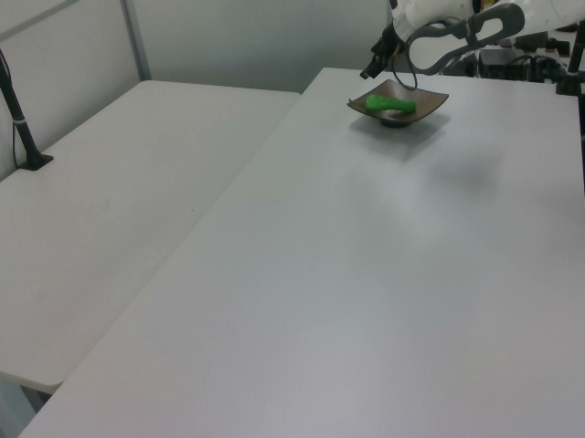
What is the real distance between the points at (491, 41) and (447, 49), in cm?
9.1
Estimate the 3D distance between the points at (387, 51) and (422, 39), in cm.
20.7
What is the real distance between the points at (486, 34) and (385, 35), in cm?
32.3
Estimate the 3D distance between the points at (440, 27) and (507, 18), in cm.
16.0
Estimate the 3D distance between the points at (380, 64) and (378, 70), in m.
0.02
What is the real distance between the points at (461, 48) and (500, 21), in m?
0.09
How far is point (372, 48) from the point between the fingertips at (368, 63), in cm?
4.5
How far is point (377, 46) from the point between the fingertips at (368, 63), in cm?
5.0
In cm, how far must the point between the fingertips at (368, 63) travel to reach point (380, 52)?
9.1
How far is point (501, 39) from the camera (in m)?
1.08
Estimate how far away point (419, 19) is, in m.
1.25
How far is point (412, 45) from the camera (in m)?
1.19
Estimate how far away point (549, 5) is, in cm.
100.5
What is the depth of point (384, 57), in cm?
136.8
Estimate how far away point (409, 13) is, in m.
1.26
